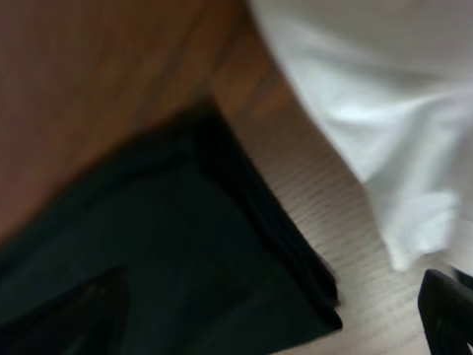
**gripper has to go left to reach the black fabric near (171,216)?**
yes

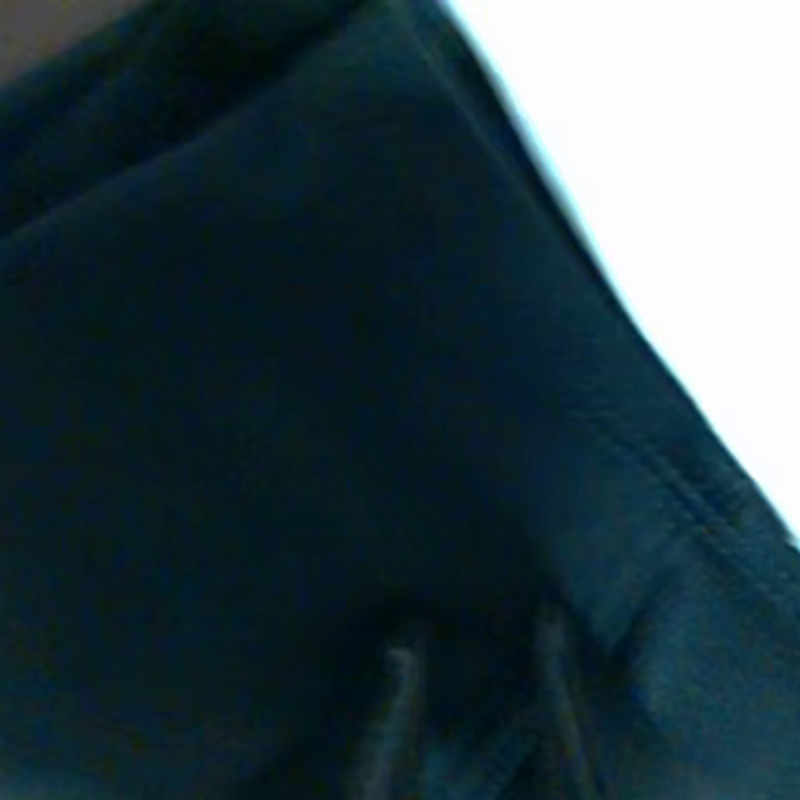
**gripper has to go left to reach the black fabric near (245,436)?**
yes

